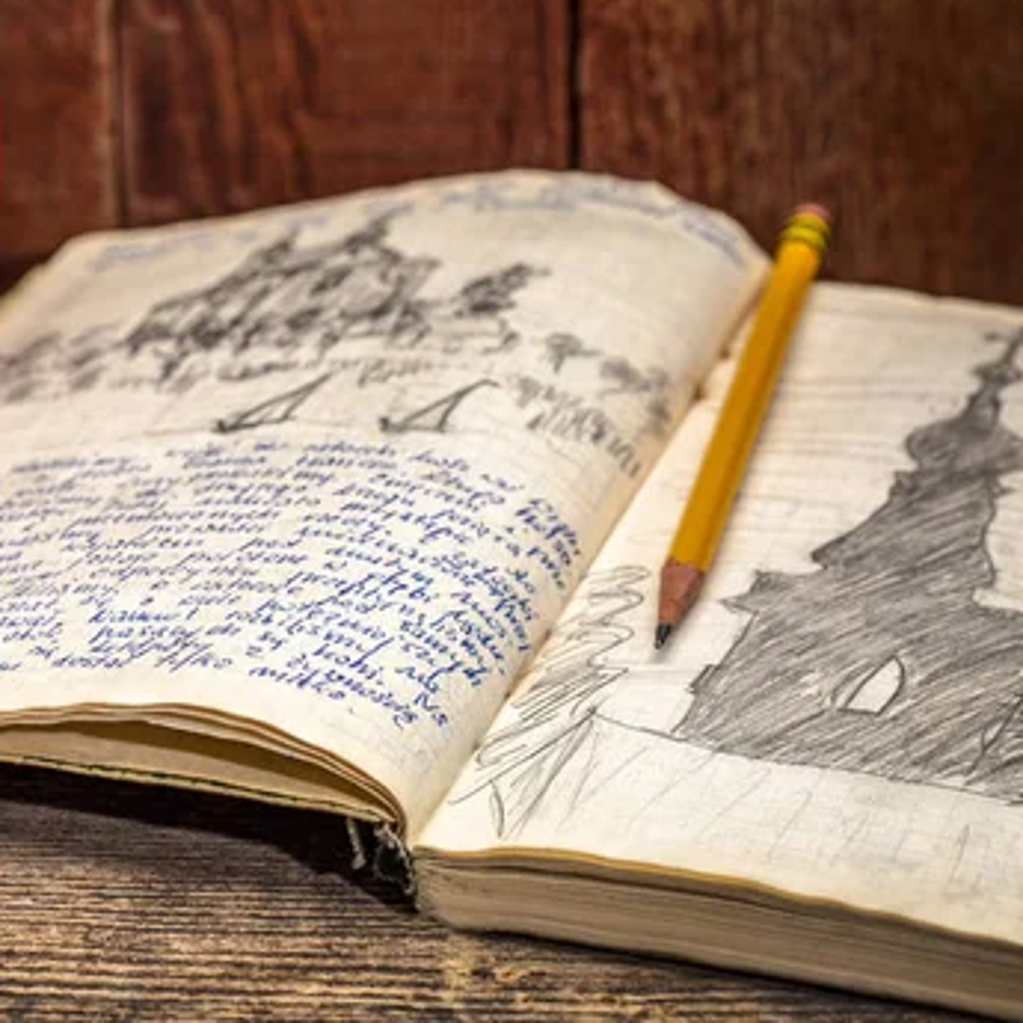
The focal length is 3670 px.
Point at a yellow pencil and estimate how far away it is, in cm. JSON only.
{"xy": [739, 419], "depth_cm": 58.4}
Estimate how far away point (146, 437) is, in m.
0.596
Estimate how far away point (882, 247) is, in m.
0.716
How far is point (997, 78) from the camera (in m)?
0.698
